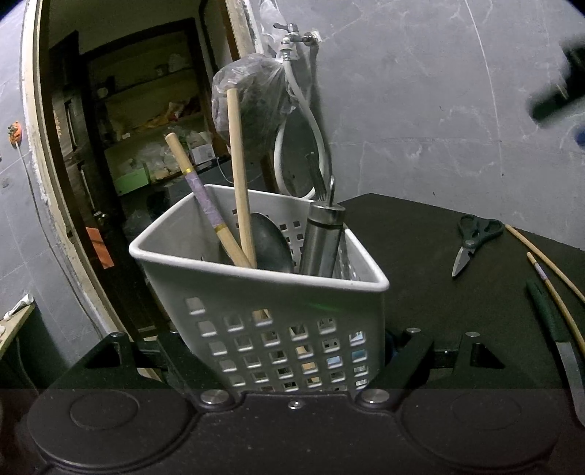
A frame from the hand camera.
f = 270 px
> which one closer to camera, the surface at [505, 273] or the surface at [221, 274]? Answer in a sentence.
When the surface at [505, 273] and the surface at [221, 274] are compared by distance to the camera, the closer is the surface at [221, 274].
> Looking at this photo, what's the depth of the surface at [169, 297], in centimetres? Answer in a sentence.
The camera sees the surface at [169, 297] at a depth of 8.7 cm.
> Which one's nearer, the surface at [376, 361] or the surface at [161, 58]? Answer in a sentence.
Measured from the camera, the closer of the surface at [376, 361] and the surface at [161, 58] is the surface at [376, 361].
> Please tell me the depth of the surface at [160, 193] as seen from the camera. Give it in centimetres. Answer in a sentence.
The z-distance from the camera to the surface at [160, 193] is 172.5 cm.
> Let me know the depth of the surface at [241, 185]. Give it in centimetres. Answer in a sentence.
Measured from the camera, the surface at [241, 185] is 15.2 cm away.
